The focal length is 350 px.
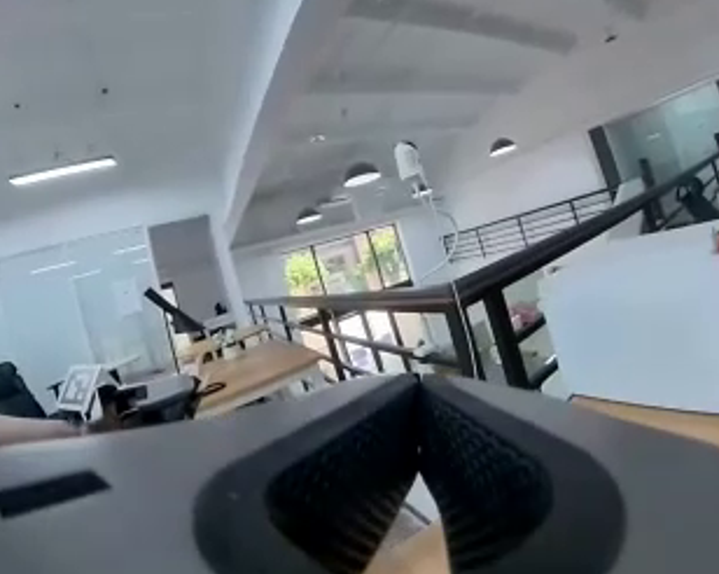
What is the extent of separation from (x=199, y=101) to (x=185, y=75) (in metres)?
0.650

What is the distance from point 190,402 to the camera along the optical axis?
45.2cm

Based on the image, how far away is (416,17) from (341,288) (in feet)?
17.233

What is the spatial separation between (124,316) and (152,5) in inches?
148.91

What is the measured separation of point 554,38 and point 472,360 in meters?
5.971

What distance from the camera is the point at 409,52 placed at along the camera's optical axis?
13.438ft

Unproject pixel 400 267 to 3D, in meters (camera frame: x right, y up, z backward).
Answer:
(0.882, 0.419, -7.706)

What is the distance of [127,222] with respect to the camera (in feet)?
14.983

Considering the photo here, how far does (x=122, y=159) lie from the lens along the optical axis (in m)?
4.663

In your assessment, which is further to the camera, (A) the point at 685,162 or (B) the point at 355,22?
(A) the point at 685,162

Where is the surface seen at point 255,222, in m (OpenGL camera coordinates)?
(-2.091, 1.224, -6.973)

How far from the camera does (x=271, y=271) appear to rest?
7.204m

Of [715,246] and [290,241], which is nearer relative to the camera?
[715,246]

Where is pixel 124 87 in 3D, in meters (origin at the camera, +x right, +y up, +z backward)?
(-2.878, 2.166, -3.460)

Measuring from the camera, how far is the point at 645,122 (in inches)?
192.26

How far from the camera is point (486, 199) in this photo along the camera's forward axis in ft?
24.539

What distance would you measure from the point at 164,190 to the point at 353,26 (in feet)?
11.237

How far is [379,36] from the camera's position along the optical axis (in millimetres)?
3599

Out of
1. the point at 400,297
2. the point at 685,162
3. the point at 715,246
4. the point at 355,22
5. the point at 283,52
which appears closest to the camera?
the point at 715,246

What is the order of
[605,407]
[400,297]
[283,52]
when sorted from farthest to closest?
1. [283,52]
2. [400,297]
3. [605,407]

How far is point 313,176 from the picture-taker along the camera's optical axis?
6800mm

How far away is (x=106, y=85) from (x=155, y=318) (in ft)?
9.797

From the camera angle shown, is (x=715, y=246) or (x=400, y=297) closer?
(x=715, y=246)
